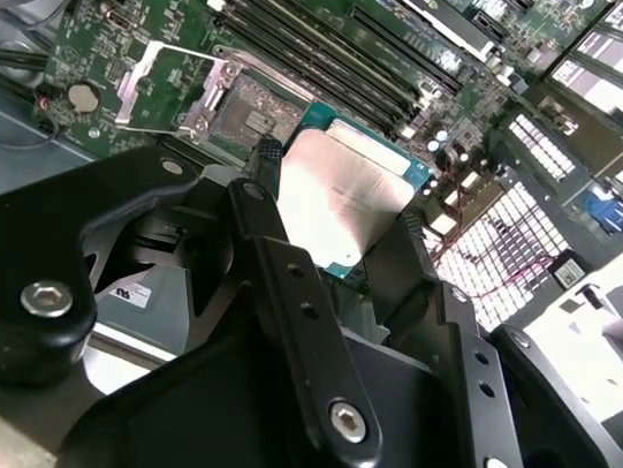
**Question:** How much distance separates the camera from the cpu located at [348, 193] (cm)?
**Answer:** 14

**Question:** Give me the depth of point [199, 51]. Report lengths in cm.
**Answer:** 30

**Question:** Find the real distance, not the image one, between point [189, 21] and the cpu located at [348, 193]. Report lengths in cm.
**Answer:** 21

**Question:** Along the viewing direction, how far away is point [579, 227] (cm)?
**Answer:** 25

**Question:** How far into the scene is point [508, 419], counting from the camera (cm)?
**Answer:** 8

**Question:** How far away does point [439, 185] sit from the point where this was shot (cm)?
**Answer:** 35

